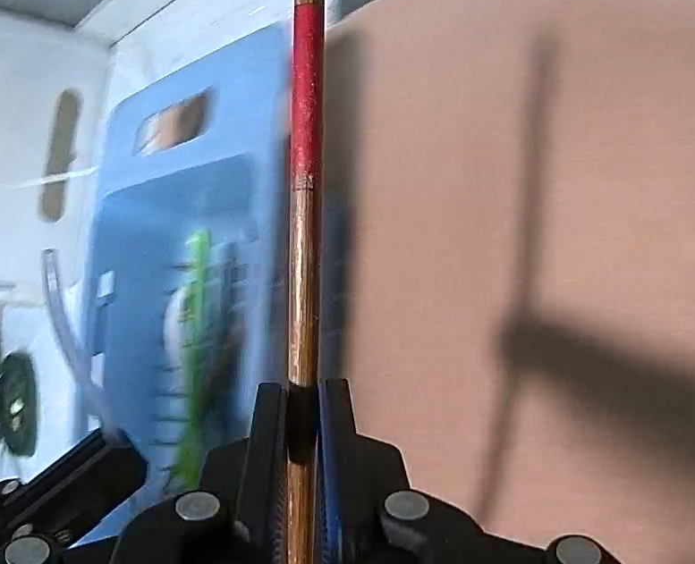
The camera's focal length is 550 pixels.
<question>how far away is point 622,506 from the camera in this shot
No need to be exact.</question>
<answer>16 centimeters</answer>
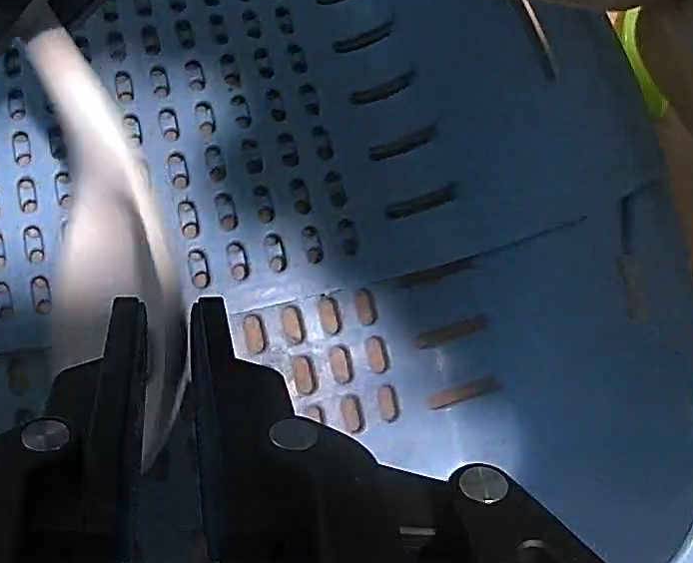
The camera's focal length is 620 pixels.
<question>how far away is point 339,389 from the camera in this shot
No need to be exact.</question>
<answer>16 centimeters</answer>
